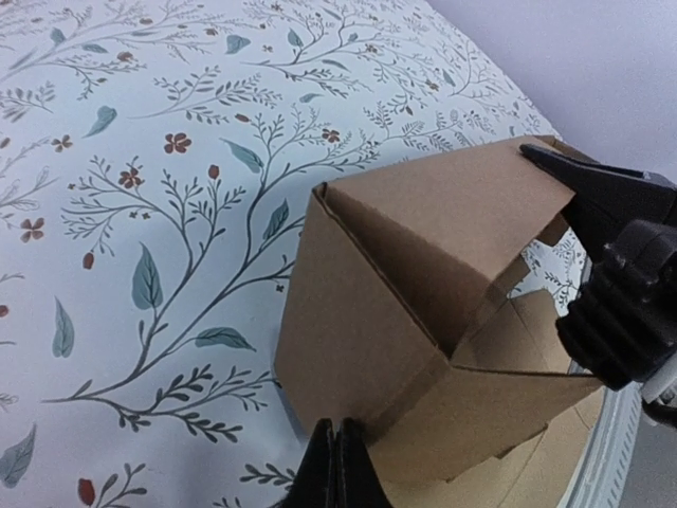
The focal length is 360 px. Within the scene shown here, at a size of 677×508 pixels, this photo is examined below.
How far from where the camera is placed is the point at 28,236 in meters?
0.128

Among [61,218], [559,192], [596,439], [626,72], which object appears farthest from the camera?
[626,72]

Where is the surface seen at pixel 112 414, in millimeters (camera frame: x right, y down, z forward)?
(-90, 67, 117)

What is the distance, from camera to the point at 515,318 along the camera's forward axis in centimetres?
23.6

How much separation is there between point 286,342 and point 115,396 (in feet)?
0.251

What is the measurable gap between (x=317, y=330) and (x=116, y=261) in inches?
4.07

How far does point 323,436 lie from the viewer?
8.1cm

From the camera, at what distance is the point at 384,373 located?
8.5 cm

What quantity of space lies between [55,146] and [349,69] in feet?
0.798

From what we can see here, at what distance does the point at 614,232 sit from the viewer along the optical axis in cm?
11.3

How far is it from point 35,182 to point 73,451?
130 millimetres

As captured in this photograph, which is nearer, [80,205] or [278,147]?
[80,205]

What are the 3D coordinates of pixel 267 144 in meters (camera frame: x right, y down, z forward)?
(-0.042, -0.064, 0.214)

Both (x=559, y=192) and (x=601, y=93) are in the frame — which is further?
(x=601, y=93)

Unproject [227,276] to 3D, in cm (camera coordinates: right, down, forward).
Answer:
(-5.1, 1.3, 16.6)

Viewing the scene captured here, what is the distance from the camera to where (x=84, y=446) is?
0.344 feet

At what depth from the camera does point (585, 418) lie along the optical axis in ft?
0.733

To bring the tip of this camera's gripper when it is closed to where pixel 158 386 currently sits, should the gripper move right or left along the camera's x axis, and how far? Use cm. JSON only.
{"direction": "left", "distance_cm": 7.4}

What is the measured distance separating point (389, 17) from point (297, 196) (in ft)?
1.156

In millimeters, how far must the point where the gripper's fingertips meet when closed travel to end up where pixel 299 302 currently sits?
43

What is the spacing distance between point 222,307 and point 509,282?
0.651 feet

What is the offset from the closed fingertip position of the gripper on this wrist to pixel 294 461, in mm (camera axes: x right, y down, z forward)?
(-18, 41, 46)

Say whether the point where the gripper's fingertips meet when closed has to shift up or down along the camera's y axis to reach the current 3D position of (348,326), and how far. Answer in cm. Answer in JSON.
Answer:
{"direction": "up", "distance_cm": 3.2}

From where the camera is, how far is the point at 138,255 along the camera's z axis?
151 millimetres

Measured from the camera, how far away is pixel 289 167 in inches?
8.37

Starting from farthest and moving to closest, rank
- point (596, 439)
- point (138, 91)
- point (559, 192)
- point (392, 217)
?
point (596, 439), point (138, 91), point (559, 192), point (392, 217)

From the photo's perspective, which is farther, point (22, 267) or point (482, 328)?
point (482, 328)
